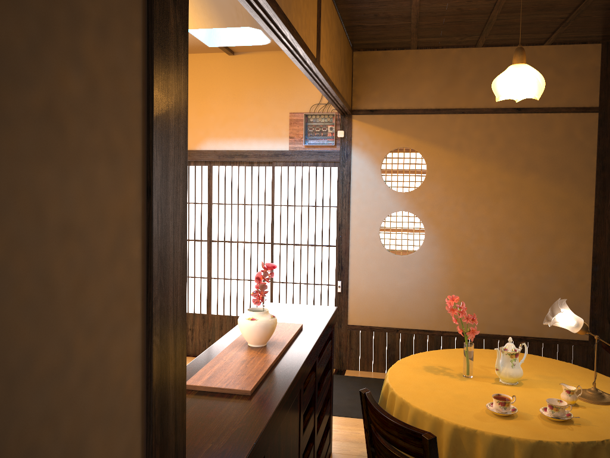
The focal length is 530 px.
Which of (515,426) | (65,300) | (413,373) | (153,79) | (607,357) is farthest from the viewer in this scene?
(607,357)

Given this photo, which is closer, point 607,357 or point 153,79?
point 153,79

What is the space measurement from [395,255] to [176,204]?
3.92 m

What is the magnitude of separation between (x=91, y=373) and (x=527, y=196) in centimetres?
448

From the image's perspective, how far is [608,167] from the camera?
4579 millimetres

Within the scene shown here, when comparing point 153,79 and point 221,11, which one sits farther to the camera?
point 221,11

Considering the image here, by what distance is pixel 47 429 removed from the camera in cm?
84

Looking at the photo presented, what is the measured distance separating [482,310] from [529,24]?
2.47 metres

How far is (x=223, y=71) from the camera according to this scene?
17.1ft

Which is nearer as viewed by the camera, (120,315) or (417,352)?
(120,315)

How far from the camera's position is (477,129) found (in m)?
4.78

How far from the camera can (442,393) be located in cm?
274

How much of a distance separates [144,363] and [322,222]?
13.1 ft

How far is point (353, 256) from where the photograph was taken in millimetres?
5045

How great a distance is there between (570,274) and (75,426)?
4672 millimetres

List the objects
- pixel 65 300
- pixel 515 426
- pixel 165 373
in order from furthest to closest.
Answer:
pixel 515 426 > pixel 165 373 > pixel 65 300

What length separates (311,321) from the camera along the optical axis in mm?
3071

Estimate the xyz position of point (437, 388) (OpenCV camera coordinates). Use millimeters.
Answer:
(705, 929, 2809)

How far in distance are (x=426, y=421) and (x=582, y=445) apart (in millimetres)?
656

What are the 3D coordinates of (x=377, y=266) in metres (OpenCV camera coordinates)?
(0.69, 0.50, 5.01)

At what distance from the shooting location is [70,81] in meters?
0.87

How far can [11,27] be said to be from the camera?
2.43 feet

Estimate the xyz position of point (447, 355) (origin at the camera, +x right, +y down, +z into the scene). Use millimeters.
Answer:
(910, 905, 3369)
